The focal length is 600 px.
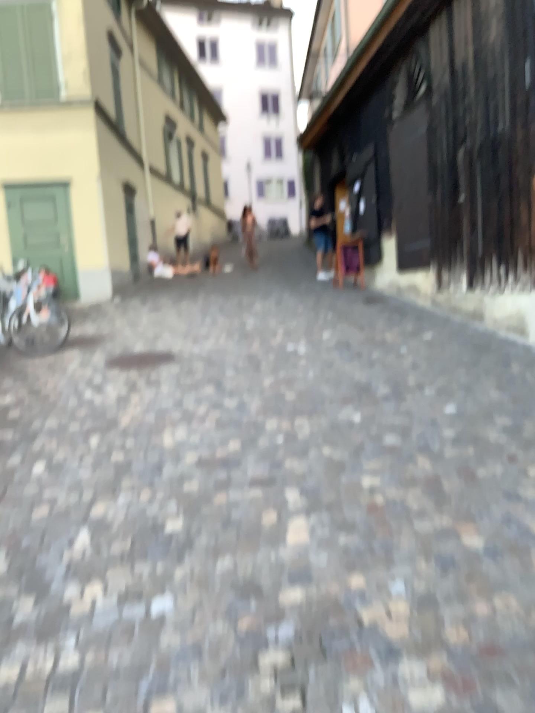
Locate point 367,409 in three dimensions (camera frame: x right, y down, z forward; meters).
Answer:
(0.75, 0.45, 4.48)

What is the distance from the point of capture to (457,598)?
2162 mm

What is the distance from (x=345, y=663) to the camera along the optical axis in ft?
6.16

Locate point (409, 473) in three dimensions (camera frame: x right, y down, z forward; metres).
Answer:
(0.78, 0.68, 3.28)

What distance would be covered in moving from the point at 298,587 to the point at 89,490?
1.49m

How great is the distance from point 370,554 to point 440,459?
3.67 feet

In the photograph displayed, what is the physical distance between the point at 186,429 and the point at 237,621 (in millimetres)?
2234

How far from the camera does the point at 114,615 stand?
220 centimetres

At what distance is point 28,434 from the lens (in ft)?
14.1

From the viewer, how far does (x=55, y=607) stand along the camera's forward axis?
2283mm

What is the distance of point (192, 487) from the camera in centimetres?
329

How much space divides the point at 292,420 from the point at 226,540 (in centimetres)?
172

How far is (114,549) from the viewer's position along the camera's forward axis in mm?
2674

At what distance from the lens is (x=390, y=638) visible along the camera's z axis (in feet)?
6.49

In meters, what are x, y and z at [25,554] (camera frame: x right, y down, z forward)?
(-1.07, 0.91, 2.68)

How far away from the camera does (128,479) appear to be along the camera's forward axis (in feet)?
11.3

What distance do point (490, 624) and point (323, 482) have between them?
4.36ft

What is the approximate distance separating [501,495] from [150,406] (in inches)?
111
